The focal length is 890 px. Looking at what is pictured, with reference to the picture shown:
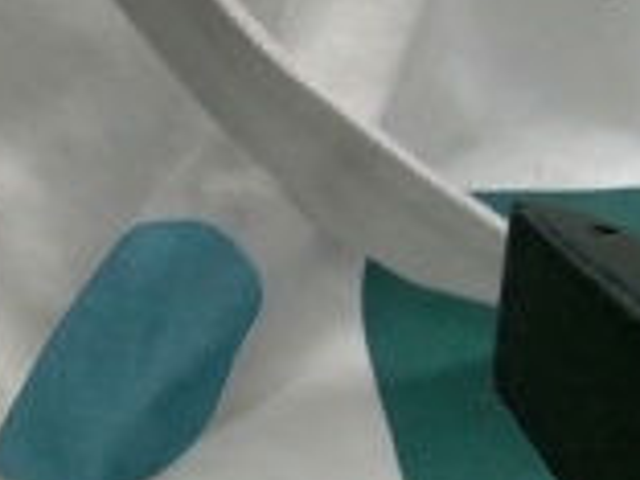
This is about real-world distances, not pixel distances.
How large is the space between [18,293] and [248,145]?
0.097 m

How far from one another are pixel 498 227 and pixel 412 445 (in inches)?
2.10

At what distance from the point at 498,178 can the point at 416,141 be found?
0.096 feet

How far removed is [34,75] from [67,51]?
0.039 ft

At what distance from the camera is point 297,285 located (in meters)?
0.176

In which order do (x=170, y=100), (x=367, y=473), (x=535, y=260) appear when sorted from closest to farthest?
(x=535, y=260), (x=367, y=473), (x=170, y=100)

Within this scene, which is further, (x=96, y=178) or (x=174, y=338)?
(x=96, y=178)

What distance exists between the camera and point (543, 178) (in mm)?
221

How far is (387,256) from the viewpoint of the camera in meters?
0.169

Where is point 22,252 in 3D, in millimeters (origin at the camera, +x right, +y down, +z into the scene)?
(-78, 3, 223)

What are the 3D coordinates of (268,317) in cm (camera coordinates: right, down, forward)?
(-1.0, 1.5, 17.3)

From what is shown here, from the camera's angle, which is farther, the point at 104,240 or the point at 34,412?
the point at 104,240

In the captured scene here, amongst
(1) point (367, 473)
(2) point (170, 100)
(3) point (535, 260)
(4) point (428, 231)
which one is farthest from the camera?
(2) point (170, 100)

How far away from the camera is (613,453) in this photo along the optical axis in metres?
0.088

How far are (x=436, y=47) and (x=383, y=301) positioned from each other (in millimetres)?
54

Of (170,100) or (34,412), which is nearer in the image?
(34,412)

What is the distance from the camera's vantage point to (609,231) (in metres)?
0.103

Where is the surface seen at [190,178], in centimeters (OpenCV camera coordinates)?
(-2.5, -1.2, 17.1)

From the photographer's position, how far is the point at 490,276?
17.0cm

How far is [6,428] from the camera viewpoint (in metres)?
0.167

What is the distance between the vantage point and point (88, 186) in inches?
8.69

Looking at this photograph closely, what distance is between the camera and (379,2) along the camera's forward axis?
0.173 meters

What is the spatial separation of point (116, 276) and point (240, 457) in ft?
0.140
